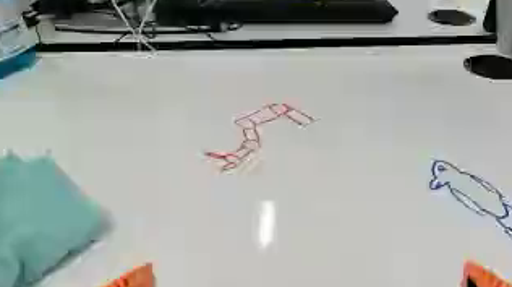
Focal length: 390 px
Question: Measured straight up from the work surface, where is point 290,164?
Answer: Measured up from the work surface, point 290,164 is at 0.0 centimetres.

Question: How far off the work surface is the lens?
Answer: The camera is 24.0 centimetres above the work surface.

